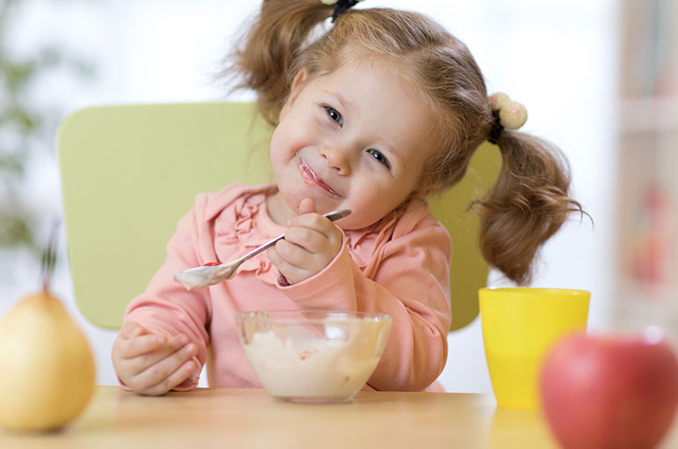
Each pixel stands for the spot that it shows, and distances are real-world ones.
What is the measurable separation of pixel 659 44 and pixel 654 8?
134 mm

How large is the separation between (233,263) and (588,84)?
2280 millimetres

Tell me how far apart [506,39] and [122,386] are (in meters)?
2.27

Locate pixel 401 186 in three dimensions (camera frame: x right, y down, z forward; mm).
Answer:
(84, -52, 1014)

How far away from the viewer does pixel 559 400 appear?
16.7 inches

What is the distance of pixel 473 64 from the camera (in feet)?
3.57

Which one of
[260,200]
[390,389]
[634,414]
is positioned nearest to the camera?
[634,414]

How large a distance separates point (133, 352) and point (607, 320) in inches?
90.0

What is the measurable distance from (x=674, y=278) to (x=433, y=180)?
1.48 metres

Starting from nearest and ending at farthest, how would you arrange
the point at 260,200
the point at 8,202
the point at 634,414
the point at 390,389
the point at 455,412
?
the point at 634,414
the point at 455,412
the point at 390,389
the point at 260,200
the point at 8,202

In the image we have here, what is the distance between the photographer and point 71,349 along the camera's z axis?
18.6 inches

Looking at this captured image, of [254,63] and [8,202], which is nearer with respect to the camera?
[254,63]

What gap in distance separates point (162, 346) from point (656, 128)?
212 cm

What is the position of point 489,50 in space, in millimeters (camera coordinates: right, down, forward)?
(534, -618, 2678)

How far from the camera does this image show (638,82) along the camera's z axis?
2.51m

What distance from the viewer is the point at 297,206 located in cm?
101

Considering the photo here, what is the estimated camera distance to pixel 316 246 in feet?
2.54

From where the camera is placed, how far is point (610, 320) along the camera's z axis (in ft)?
8.74

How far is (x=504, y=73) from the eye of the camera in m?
2.68

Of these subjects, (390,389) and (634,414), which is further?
(390,389)

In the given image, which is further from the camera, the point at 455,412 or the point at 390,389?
the point at 390,389

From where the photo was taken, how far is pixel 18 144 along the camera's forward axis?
2457mm

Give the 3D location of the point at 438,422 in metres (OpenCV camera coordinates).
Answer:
(0.08, 0.15, 0.57)
